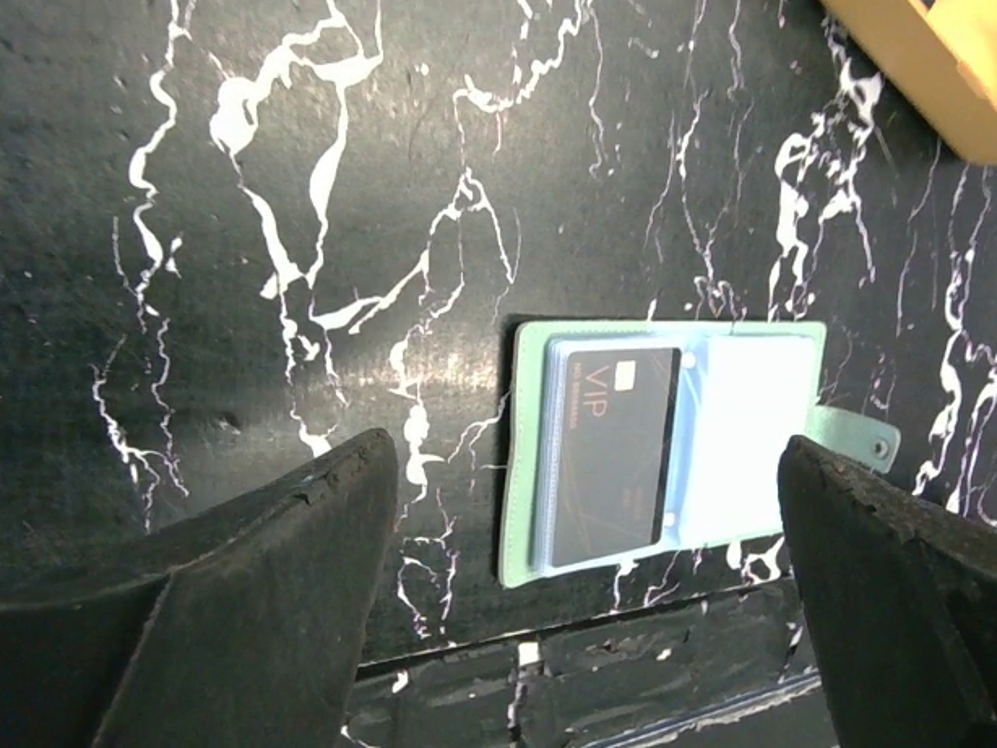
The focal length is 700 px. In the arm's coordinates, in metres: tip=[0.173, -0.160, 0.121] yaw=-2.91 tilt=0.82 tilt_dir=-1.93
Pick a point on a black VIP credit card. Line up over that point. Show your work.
Black VIP credit card: pixel (621, 382)
Going straight down, the gripper lands at: (423, 355)
Error right in the image ~ 0.072 m
Error up in the image ~ -0.015 m
Image right, in the arm's axes = (cos(yaw), sin(yaw)) = (cos(-2.91), sin(-2.91)) = (-0.973, -0.230)
Image up, in the arm's axes = (-sin(yaw), cos(yaw)) = (0.230, -0.973)
Move = error right * image right + error up * image up = 0.072 * (-0.973, -0.230) + (-0.015) * (0.230, -0.973) = (-0.074, -0.002) m
Target = tip + move = (0.173, -0.160) + (-0.074, -0.002) = (0.099, -0.162) m
Distance to move = sqrt((-0.074)**2 + (-0.002)**2) = 0.074 m
Already lined up (within 0.02 m)? 0.074 >= 0.02, so no
